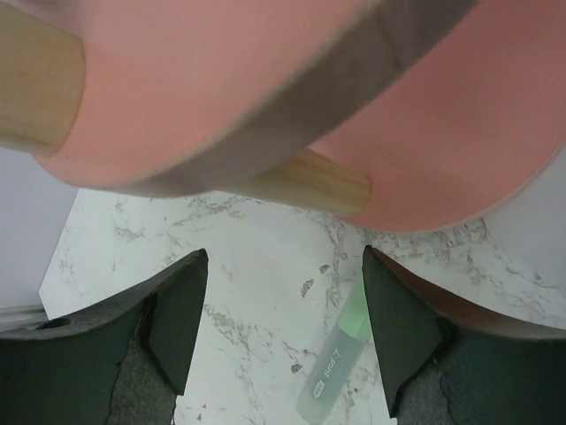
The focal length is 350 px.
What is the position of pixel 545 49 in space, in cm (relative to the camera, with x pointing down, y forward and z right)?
(-7.9, 16.4, 12.3)

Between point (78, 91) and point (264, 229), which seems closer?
point (78, 91)

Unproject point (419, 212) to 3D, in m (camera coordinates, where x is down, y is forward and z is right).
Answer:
(-0.001, 0.193, 0.073)

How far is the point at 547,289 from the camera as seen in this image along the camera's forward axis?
17.8 cm

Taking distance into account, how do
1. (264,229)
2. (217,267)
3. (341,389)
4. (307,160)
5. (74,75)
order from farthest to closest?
(217,267) > (264,229) > (341,389) > (307,160) > (74,75)

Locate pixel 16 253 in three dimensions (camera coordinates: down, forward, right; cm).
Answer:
(5.8, 50.2, -39.8)

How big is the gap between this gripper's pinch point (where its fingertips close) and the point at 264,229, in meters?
0.146

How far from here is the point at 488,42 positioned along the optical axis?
179 millimetres

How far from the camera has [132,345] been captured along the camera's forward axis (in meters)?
0.079

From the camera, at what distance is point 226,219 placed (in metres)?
0.322

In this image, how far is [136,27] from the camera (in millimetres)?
63

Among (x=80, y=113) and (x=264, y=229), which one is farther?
(x=264, y=229)

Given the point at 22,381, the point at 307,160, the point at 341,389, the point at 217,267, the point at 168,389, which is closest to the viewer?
the point at 22,381

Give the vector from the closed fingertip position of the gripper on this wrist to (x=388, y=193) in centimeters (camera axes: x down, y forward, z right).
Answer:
(-3.1, 5.5, 6.1)

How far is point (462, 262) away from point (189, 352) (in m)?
0.161

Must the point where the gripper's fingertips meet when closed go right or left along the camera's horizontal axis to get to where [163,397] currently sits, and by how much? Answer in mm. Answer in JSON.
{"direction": "left", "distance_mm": 34}

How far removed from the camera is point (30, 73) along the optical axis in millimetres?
68

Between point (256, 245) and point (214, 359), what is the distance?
0.114 m

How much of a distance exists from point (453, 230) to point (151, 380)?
18.2 cm

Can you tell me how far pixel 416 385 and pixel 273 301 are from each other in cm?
20.0

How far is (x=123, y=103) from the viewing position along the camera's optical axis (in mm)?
63

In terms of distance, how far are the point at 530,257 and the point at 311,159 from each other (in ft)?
0.432

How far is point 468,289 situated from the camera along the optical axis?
0.656 feet

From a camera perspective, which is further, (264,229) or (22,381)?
(264,229)

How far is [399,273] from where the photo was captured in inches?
4.37

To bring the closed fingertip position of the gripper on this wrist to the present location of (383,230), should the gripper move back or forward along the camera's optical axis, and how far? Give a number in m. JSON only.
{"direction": "forward", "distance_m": 0.056}

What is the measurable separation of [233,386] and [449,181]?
0.241m
